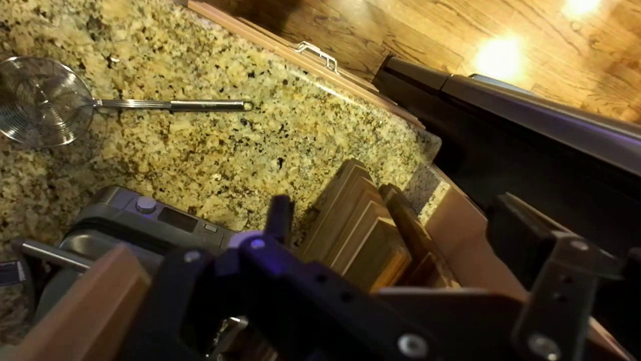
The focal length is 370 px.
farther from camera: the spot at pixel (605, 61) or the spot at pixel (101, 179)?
the spot at pixel (605, 61)
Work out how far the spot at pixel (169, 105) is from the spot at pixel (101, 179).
~19.5 centimetres
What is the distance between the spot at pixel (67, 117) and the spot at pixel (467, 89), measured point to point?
~73.9 centimetres
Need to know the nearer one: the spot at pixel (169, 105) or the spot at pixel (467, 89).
the spot at pixel (169, 105)
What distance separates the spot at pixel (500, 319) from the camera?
~8.7 centimetres
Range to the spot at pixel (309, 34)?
~147.4 centimetres
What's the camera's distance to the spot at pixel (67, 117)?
~61.7 centimetres
